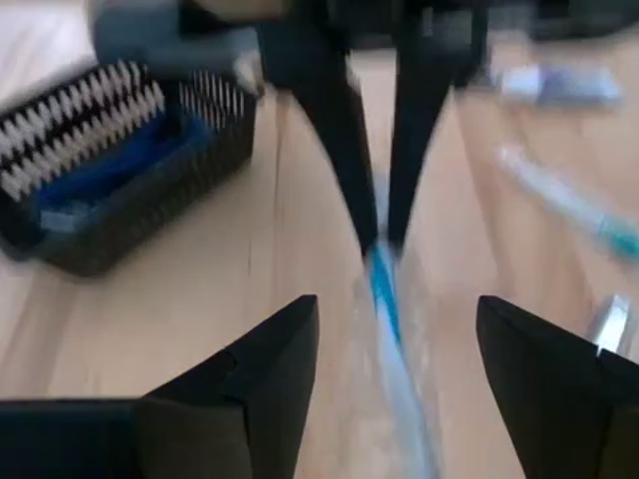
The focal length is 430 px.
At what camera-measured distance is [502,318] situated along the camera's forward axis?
0.283ft

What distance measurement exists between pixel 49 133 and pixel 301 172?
0.158 meters

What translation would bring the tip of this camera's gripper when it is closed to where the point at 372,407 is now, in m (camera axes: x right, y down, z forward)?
(0.005, 0.063, 0.103)

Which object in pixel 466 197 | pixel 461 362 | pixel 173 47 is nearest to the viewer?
pixel 173 47

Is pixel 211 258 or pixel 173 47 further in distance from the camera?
pixel 211 258

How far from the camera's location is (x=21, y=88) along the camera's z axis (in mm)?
362

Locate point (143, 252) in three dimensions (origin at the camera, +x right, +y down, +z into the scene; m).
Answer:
(-0.105, 0.008, 0.269)

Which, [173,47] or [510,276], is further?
[510,276]

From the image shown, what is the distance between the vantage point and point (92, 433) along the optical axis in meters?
0.037

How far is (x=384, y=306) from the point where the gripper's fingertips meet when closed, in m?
0.041

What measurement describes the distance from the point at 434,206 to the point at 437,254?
36 millimetres

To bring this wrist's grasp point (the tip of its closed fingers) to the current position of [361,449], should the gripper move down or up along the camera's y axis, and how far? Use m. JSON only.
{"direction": "down", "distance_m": 0.079}

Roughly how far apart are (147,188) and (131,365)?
9.2 cm

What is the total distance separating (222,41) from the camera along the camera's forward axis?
0.479 feet

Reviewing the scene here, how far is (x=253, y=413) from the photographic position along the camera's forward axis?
6.3cm

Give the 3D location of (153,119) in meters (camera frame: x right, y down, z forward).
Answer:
(-0.118, -0.086, 0.321)

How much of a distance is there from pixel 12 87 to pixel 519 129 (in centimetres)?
39.6

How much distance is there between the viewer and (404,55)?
131 mm

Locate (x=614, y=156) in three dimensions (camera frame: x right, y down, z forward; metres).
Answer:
(0.213, -0.060, 0.291)

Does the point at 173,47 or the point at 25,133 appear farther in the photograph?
the point at 25,133

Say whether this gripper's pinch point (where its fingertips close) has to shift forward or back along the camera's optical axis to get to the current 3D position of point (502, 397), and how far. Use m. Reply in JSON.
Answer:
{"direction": "back", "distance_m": 0.020}

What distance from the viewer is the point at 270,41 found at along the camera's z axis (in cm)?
13.7

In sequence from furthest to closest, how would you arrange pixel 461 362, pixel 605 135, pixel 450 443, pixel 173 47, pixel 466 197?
pixel 605 135 → pixel 466 197 → pixel 461 362 → pixel 450 443 → pixel 173 47

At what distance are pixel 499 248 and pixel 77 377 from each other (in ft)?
0.798

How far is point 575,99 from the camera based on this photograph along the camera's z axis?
1.043ft

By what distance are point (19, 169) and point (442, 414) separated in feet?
0.943

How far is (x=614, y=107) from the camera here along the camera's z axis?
31.9cm
